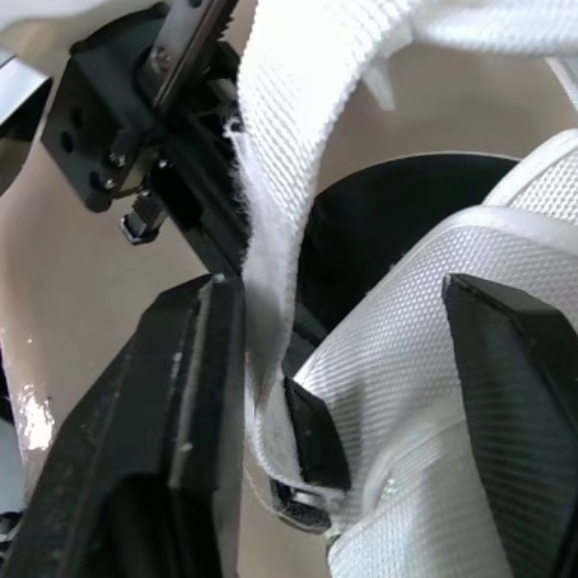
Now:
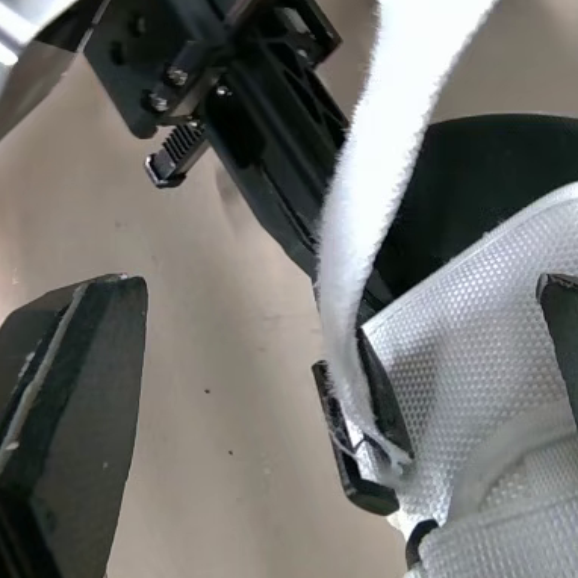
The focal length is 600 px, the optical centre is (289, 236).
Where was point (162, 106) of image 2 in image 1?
[109, 185]
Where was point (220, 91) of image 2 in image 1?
[161, 164]
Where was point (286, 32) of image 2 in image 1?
[218, 103]
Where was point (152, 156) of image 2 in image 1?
[125, 217]
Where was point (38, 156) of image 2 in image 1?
[41, 223]
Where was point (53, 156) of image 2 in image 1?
[53, 222]
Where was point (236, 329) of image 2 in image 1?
hidden
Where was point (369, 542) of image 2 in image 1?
hidden
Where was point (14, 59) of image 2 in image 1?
out of view
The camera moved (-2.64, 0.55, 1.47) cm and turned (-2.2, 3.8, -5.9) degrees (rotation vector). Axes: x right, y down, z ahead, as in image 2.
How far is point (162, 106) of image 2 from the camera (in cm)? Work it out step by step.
Same point in image 1: (109, 185)
Lens distortion: small
Without the rotation = (109, 185) rotated by (2.2, -3.8, 5.9) degrees = (71, 139)
Disparity in x = 71 − 162 = -91 px
Pixels from centre = 71 − 289 = -218 px
Depth = (focal length × move right − pixels from centre × move ahead) / disparity = (600 × (-2.64) − (-218) × 1.47) / (-91) = (-1584 − (-320.46)) / (-91) = -1263.54 / (-91) = 13.9 cm
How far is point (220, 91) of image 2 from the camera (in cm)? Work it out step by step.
Same point in image 1: (161, 164)
Lens distortion: small
Without the rotation = (161, 164) rotated by (2.2, -3.8, 5.9) degrees = (127, 124)
Disparity in x = 127 − 220 = -93 px
Pixels from centre = 127 − 289 = -162 px
Depth = (focal length × move right − pixels from centre × move ahead) / disparity = (600 × (-2.64) − (-162) × 1.47) / (-93) = (-1584 − (-238.14)) / (-93) = -1345.86 / (-93) = 14.5 cm
